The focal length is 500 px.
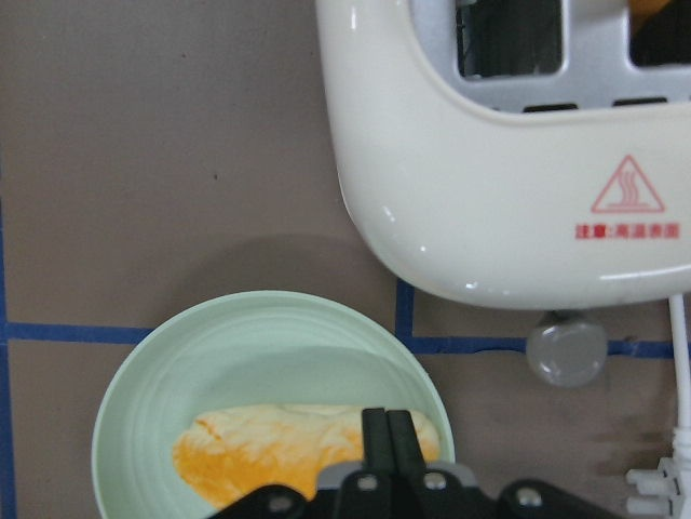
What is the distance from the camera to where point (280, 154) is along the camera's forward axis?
0.28 metres

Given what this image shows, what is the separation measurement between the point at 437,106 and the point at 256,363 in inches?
8.19

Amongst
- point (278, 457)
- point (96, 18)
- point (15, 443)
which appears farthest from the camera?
point (15, 443)

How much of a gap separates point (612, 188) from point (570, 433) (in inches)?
8.76

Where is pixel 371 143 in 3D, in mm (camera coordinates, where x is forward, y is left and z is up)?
(129, -6, 30)

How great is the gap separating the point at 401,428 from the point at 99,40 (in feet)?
0.86

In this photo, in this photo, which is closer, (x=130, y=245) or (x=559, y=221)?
(x=559, y=221)

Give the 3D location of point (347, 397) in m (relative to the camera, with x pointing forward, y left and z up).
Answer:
(0.291, 0.000, -0.080)

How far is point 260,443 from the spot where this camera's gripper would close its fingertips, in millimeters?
117

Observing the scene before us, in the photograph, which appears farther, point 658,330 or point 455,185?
point 658,330

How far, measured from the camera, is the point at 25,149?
0.28m

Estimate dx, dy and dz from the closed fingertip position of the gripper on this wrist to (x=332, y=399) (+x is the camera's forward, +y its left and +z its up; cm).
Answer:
(13.1, 2.1, -2.3)

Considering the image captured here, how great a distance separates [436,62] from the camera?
0.12m

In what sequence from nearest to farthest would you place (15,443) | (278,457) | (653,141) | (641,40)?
(653,141)
(641,40)
(278,457)
(15,443)

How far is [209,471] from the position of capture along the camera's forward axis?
0.27m

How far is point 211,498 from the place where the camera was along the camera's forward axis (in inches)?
10.82

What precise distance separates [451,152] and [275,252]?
0.584 feet

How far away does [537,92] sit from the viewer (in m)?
0.12

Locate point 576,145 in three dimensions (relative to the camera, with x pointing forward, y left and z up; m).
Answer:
(0.121, -0.055, 0.028)

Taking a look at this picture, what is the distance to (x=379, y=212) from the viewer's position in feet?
0.44

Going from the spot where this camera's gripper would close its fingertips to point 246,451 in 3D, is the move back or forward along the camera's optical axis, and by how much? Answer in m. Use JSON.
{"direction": "forward", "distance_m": 0.096}

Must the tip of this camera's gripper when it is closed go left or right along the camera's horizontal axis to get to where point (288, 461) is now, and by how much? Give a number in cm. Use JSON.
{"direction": "left", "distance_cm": 4.1}

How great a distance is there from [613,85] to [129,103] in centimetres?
24.7

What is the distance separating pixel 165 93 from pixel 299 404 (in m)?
0.19

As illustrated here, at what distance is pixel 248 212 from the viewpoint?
0.28m

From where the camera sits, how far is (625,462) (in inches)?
11.72

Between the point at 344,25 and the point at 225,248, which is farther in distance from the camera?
the point at 225,248
